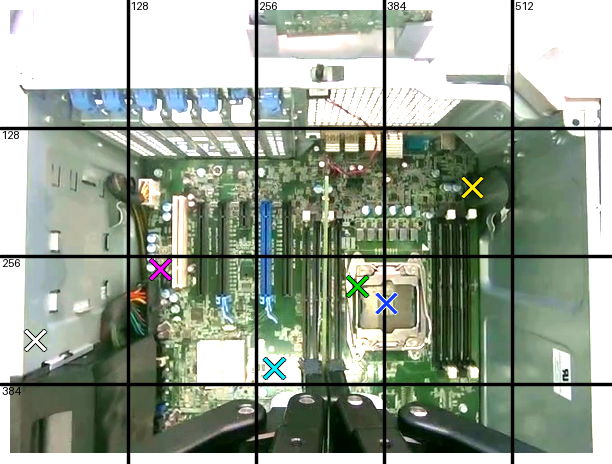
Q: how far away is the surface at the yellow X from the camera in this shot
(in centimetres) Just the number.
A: 35.7
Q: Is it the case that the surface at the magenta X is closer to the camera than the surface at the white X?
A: no
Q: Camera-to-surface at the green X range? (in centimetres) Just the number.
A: 34.6
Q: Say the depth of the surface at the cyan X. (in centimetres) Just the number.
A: 34.9
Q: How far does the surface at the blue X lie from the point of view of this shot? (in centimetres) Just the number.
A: 35.0
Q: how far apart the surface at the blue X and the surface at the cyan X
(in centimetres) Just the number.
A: 12.5
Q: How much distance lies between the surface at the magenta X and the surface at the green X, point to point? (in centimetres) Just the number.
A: 19.1
